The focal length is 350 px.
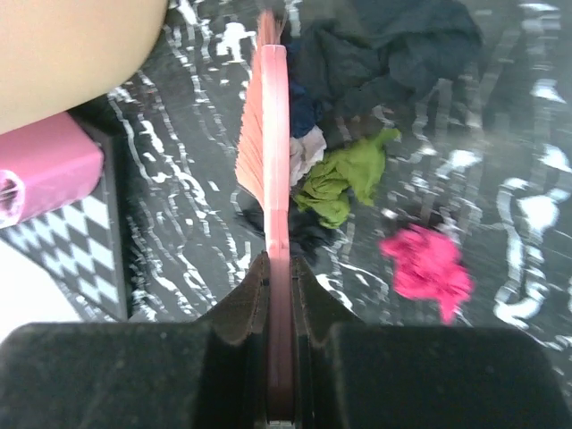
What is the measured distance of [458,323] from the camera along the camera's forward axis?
24.8cm

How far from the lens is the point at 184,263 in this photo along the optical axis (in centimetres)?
37.2

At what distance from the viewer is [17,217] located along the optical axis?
0.295 m

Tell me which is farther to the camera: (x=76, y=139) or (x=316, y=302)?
(x=76, y=139)

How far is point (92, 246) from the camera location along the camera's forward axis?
40.5cm

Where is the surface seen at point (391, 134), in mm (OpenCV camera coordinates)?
(60, -48, 200)

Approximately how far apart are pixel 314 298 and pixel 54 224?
435 millimetres

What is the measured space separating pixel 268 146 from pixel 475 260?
0.159 m

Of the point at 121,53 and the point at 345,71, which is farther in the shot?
the point at 121,53

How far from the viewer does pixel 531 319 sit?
0.220 metres

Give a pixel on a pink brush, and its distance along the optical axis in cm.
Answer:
[268, 135], 13.4 cm

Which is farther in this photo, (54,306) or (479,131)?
(54,306)

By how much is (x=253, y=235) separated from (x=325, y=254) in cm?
6.6

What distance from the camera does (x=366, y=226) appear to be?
9.51 inches

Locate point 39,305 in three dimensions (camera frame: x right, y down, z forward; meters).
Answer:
(-0.443, 0.156, 0.623)

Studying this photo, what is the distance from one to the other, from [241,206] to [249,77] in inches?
4.13

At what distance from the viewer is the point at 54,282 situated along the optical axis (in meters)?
0.606

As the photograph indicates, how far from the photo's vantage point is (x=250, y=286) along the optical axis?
10.7cm
